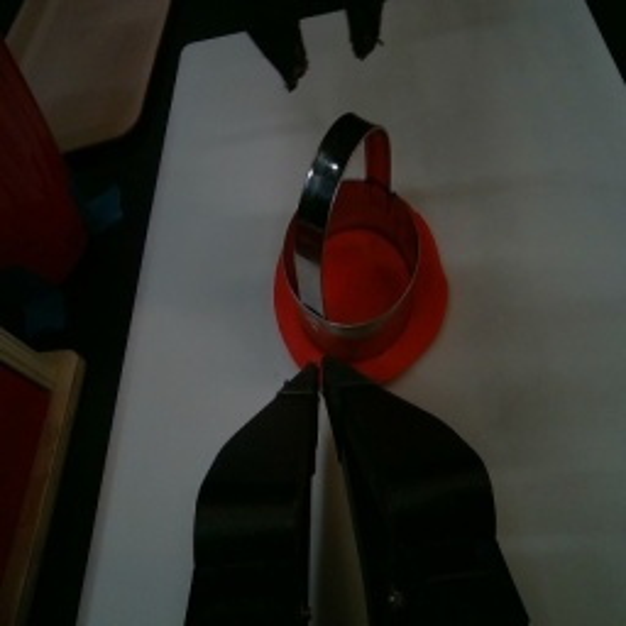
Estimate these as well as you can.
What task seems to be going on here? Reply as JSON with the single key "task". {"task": "cutting dough with a round cutter"}
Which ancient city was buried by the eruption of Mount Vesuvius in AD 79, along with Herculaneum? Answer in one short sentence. Pompeii was buried by the eruption.
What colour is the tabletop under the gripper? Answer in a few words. White or pale grey
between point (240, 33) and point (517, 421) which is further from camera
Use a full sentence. Given point (240, 33) and point (517, 421), the farther one from the lens is point (240, 33).
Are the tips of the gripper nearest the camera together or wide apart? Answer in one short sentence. The tips are close together, almost touching.
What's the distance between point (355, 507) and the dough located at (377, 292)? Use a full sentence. Point (355, 507) and the dough located at (377, 292) are 6.1 centimeters apart.
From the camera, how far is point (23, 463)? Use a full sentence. Point (23, 463) appears at a camera distance of 16.2 centimeters.
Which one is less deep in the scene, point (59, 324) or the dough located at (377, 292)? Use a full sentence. From the camera's viewpoint, the closer of point (59, 324) and the dough located at (377, 292) is the dough located at (377, 292).
